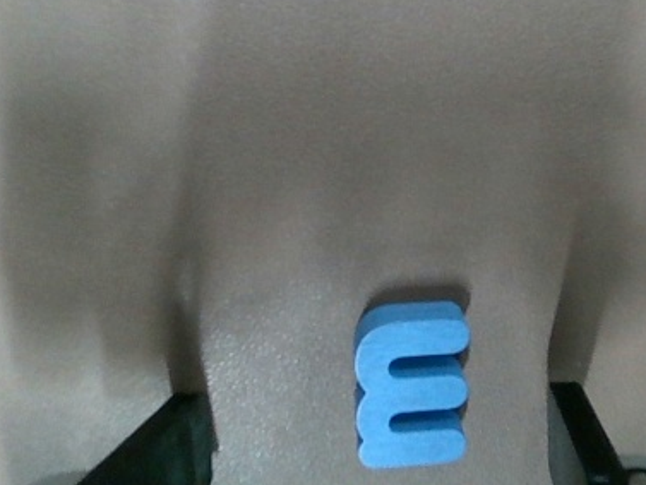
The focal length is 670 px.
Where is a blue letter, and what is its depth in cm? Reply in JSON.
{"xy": [413, 381], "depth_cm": 13.8}
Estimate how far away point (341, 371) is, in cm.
14.5
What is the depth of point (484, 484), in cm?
15.9
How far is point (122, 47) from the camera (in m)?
0.12
